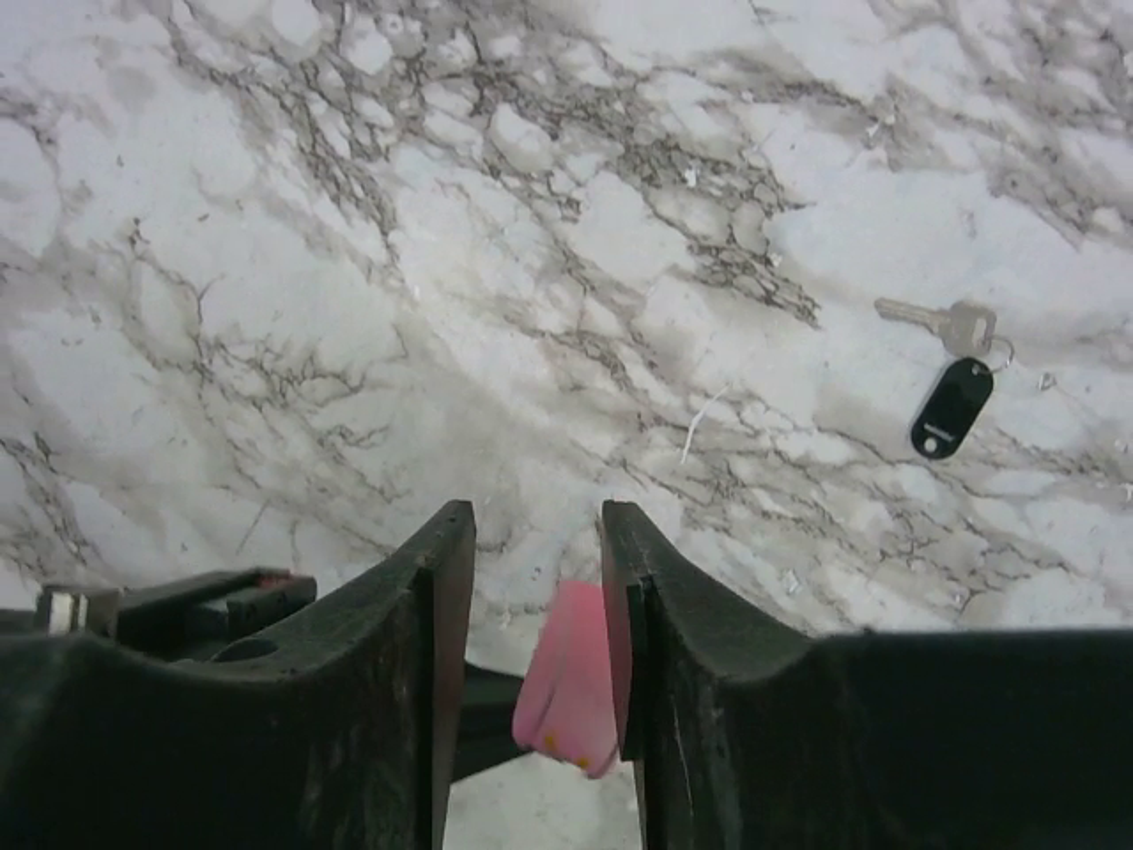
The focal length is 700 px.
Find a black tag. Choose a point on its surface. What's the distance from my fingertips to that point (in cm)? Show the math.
Where the fingertips would meet: pixel (537, 514), depth: about 14.9 cm
Black tag: pixel (965, 385), depth: about 30.8 cm
Ahead = object depth - fingertip depth = 30.8 - 14.9 = 15.9 cm
Right of the fingertips: about 18.3 cm
Down from the fingertips: about -3.7 cm
Total distance = sqrt(ahead^2 + right^2 + down^2) = sqrt(15.9^2 + 18.3^2 + (-3.7)^2) = 24.5 cm
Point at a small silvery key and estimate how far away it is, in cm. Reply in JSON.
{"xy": [965, 326], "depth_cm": 31.2}
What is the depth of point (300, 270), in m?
0.340
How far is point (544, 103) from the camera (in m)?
0.334
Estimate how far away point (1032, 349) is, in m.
0.309
